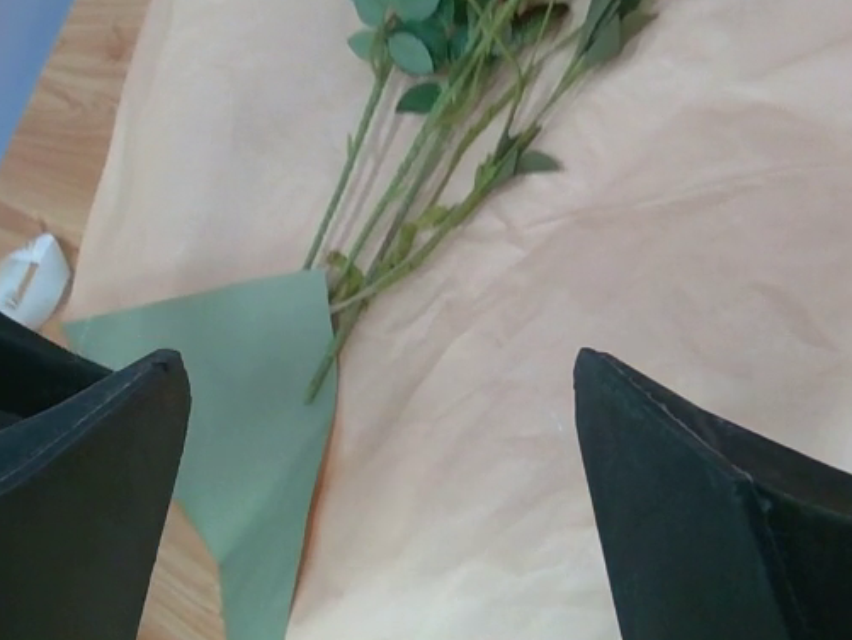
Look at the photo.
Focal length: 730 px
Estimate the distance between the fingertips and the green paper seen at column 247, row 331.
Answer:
33.2 cm.
